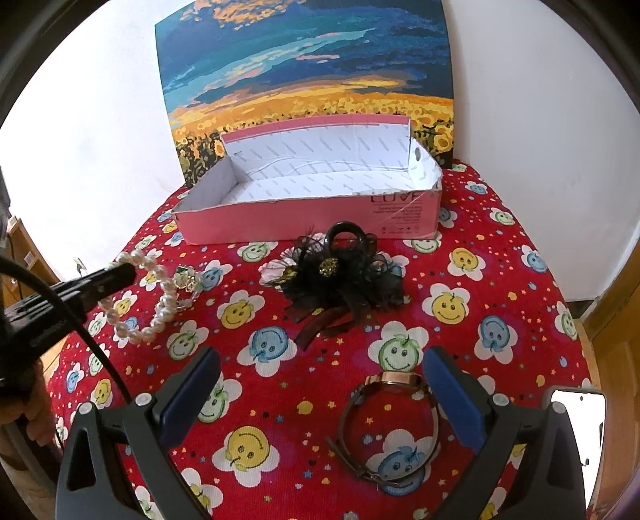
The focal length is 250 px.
1. How much distance separates the camera from pixel (221, 214)?
21.8 cm
2. Report the depth value at pixel (217, 81).
27.9 cm
3. Can you see whether pixel (274, 160) or pixel (367, 241) is farther from the camera?
Pixel (274, 160)
